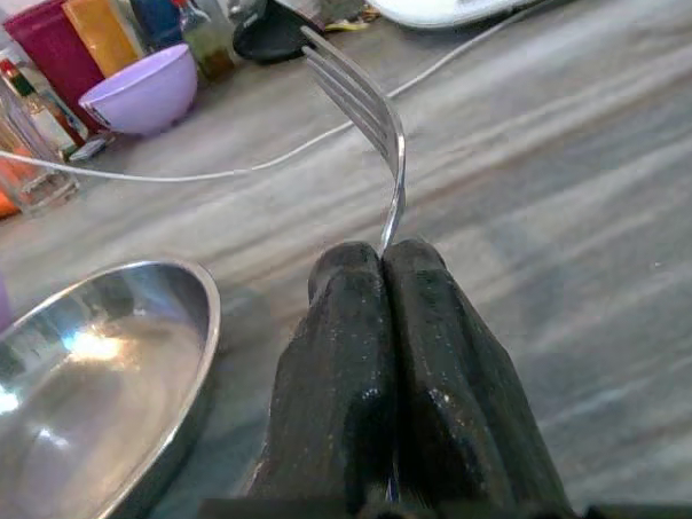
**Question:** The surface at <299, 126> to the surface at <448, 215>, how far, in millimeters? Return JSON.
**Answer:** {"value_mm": 196}

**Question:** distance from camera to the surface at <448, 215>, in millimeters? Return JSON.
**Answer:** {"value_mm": 201}

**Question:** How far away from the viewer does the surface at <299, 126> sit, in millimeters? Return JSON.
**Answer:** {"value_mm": 359}

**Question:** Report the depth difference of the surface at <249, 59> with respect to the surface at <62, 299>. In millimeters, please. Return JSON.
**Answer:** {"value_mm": 340}

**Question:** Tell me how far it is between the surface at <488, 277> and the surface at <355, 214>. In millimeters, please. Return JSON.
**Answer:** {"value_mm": 85}

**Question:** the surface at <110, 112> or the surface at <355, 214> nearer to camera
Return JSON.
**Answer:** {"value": "surface at <355, 214>"}

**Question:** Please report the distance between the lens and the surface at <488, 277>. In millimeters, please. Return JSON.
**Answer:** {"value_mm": 165}

